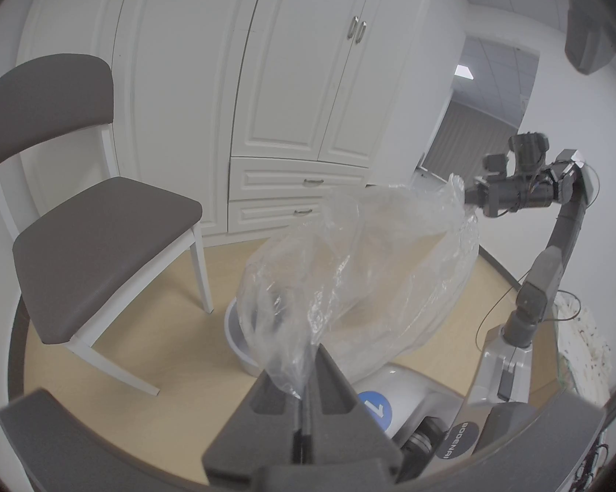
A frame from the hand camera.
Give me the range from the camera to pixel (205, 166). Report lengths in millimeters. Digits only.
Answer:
603
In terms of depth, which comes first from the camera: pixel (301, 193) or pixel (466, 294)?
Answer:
pixel (301, 193)
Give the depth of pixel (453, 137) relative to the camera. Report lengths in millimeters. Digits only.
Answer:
4627
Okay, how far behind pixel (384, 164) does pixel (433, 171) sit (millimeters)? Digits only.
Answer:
3542
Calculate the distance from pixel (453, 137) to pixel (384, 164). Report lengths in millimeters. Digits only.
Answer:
5249
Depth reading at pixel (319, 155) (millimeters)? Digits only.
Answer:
825
